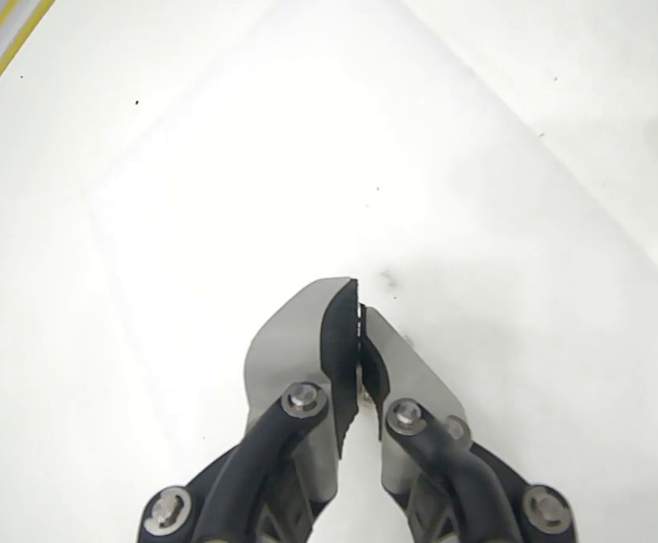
What's the difference between how far pixel (407, 39) is and how far pixel (568, 151) is from the camera?
a. 21 mm
b. 41 mm
-> b
Camera-wise, pixel (60, 478) or pixel (640, 433), which is closer?
a. pixel (640, 433)
b. pixel (60, 478)
-> a
What is the distance between the camera and pixel (64, 311)?
a. 478 mm
b. 248 mm
c. 129 mm
-> b
For the log: distance between pixel (68, 242) and pixel (64, 311)?
a. 11 mm
b. 44 mm
c. 88 mm
d. 22 mm
-> b
I want to know how far pixel (68, 242) is from the camera.
a. 260 mm
b. 515 mm
-> a
Distance of pixel (60, 478) relative to pixel (407, 39)?
a. 300 mm
b. 526 mm
-> a
